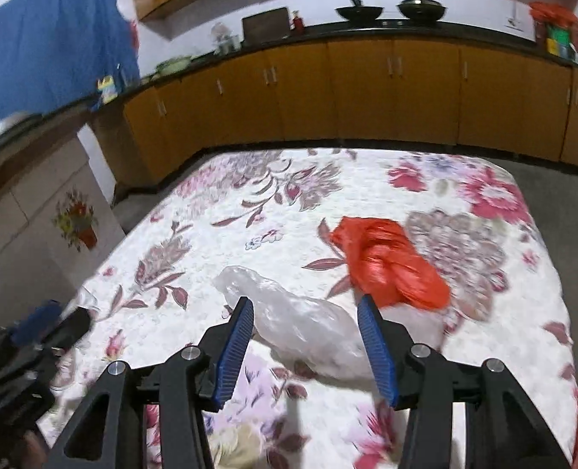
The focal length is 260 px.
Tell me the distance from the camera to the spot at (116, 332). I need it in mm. ~214 millimetres.
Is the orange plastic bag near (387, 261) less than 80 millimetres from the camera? No.
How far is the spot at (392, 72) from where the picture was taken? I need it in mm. ~1144 millimetres.
